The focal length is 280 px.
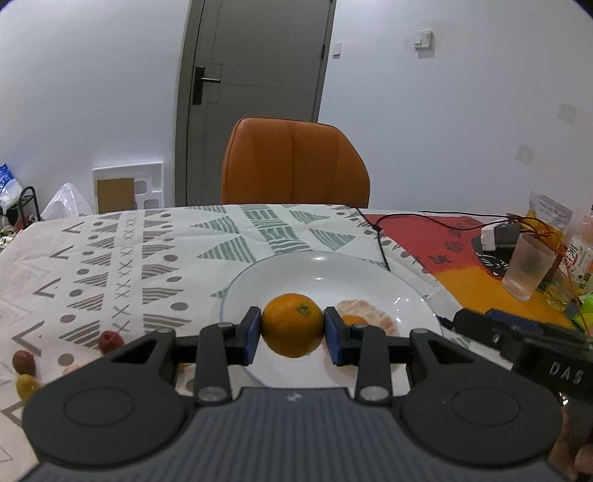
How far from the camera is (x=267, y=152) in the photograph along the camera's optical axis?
74.9 centimetres

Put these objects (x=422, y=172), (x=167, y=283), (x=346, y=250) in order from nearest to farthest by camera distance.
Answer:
1. (x=167, y=283)
2. (x=346, y=250)
3. (x=422, y=172)

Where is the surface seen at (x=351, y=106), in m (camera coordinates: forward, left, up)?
(1.371, -0.322, 0.788)

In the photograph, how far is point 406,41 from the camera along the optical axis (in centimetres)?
90.0

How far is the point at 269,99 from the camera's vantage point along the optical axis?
1546 mm

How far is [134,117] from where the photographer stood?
1.28 metres

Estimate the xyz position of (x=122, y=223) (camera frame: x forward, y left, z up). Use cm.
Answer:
(40.3, 29.0, 4.1)

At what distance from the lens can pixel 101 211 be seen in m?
1.39

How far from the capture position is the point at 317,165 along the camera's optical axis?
84.6 centimetres

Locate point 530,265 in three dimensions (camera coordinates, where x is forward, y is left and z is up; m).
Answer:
(0.356, -0.421, -0.032)

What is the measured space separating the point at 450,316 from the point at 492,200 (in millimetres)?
665

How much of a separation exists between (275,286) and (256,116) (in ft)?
5.11

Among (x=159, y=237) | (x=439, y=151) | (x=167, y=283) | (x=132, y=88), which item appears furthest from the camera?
(x=132, y=88)

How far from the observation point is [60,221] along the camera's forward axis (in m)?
0.38

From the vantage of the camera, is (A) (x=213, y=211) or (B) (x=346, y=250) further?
(A) (x=213, y=211)

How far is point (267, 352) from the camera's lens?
0.23 meters

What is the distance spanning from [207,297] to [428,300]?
281 mm

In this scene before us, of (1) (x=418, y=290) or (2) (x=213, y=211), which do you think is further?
(2) (x=213, y=211)

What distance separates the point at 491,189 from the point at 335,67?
4.106 ft

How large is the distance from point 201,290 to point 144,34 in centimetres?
164.5

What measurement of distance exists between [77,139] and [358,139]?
5.429ft

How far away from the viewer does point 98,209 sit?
137.6 centimetres

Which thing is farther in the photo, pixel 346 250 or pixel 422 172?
pixel 422 172
